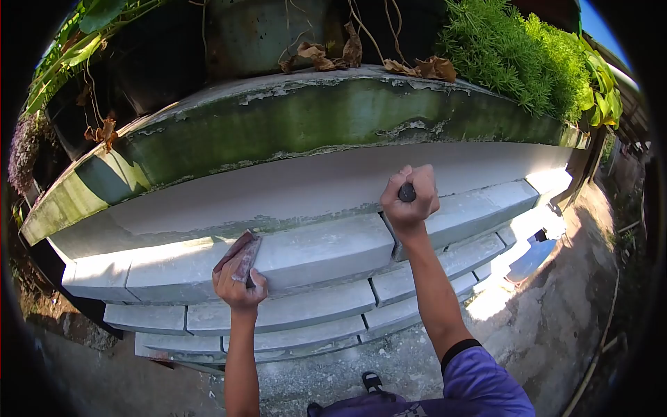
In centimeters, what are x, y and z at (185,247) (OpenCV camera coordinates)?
(-31.0, 7.8, 36.4)

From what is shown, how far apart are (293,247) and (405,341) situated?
141.7 cm

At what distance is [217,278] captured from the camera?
0.313 meters

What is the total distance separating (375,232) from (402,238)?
0.075 meters

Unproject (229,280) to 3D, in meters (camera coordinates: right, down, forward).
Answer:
(-0.173, 0.117, 0.311)

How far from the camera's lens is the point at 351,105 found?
18.4 cm

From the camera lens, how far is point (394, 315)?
0.790 metres

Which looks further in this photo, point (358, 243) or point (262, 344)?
point (262, 344)

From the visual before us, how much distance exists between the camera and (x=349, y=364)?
47.22 inches

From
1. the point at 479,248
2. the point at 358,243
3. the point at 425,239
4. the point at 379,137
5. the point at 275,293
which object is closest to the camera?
the point at 379,137

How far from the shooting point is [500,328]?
117.6 cm

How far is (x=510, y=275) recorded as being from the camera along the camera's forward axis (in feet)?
4.595

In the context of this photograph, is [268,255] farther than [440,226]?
No

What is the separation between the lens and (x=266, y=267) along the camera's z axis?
341 mm

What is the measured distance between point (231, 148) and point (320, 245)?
0.241m

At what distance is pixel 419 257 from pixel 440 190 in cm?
22.0

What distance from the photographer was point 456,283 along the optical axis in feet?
2.773

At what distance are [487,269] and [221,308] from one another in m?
1.204

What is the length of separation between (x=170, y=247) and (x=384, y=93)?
48.4 centimetres

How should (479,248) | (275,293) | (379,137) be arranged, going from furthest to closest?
(479,248) → (275,293) → (379,137)

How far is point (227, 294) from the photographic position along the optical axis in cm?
29.6

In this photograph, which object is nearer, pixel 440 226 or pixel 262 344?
pixel 440 226

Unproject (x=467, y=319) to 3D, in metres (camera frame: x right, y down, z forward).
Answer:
(1.124, 0.927, 1.365)
